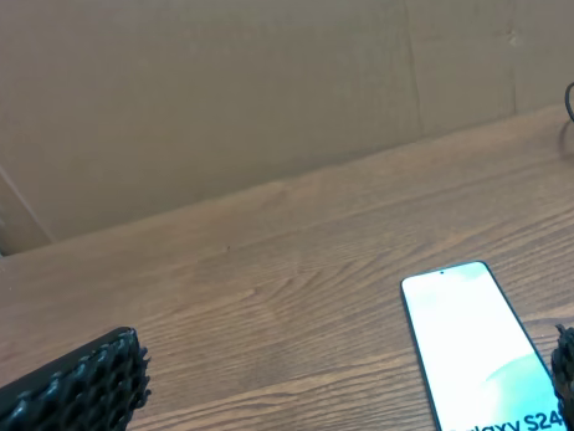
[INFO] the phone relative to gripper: right: 95 millimetres, down: 135 millimetres, forward: 117 millimetres
